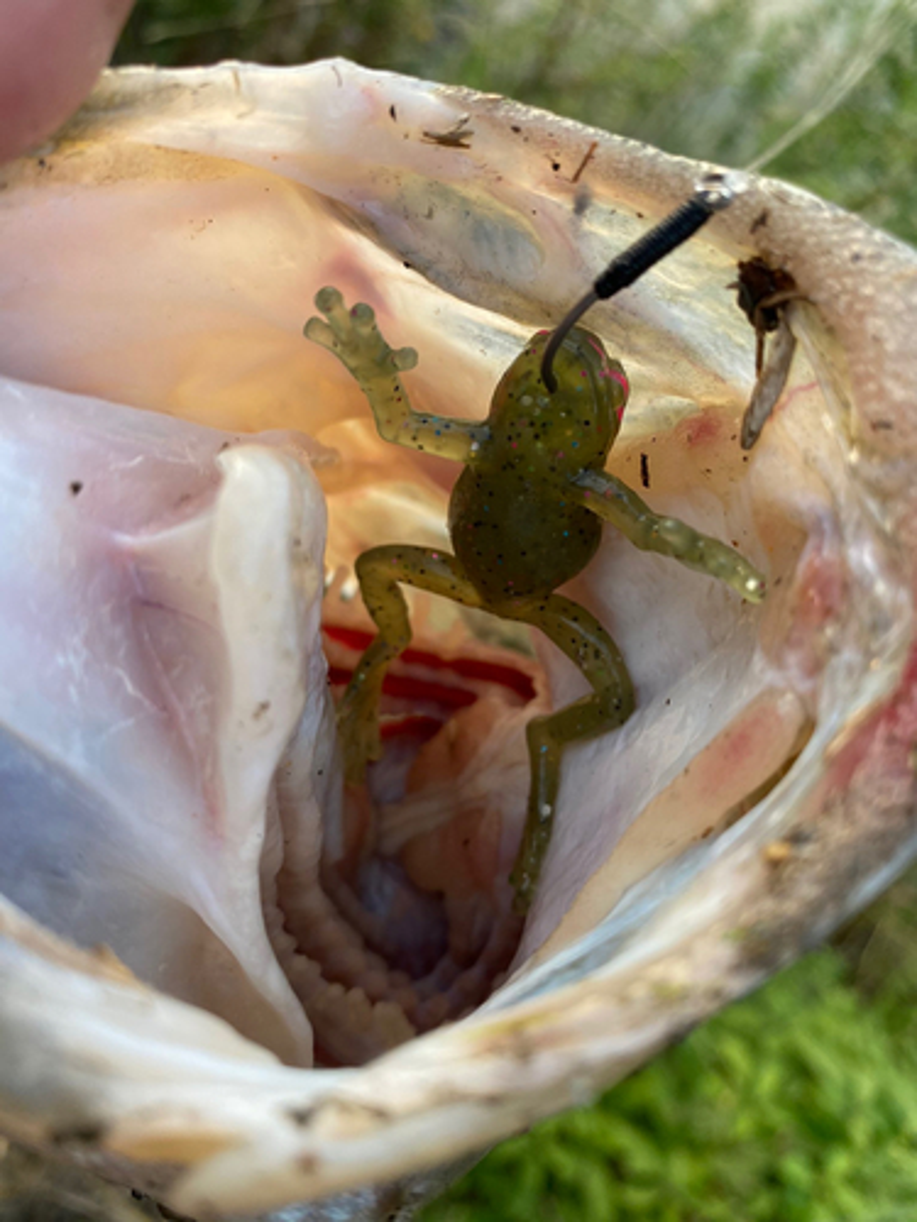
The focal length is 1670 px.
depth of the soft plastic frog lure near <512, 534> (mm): 177
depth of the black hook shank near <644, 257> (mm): 154
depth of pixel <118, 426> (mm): 190
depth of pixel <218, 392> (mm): 214
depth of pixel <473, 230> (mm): 185
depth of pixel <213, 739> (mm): 172
